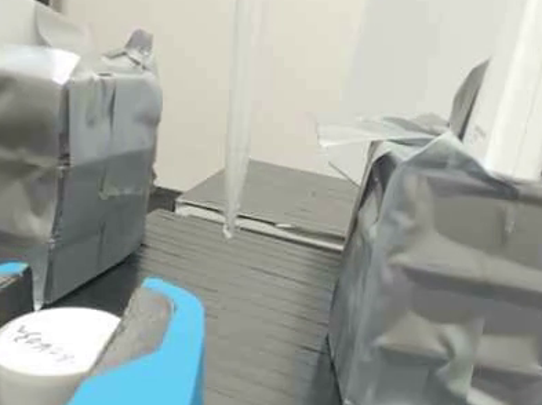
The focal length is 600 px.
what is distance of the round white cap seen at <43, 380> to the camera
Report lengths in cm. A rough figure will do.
10 cm

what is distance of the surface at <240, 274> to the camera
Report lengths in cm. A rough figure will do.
38 cm

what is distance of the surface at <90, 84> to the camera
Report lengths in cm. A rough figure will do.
29 cm

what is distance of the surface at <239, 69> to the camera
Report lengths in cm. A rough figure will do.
25 cm

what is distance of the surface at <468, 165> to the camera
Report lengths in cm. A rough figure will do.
22 cm

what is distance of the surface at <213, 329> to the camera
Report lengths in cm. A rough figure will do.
30 cm

